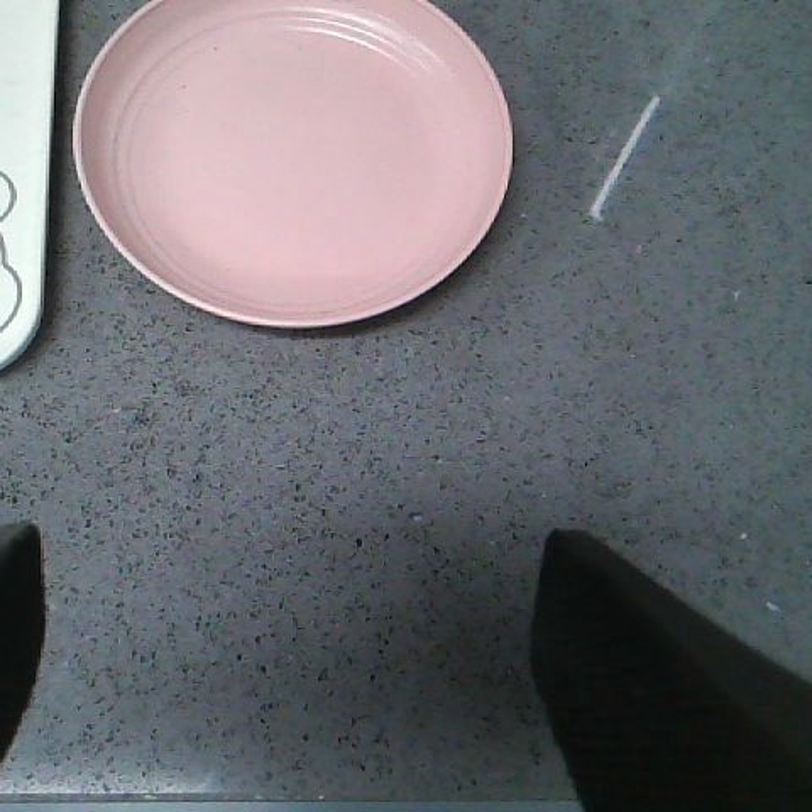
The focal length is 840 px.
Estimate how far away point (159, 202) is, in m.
0.39
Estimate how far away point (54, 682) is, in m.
0.32
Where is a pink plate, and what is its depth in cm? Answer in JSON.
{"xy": [295, 161], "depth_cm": 40.0}
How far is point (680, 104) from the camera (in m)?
0.43
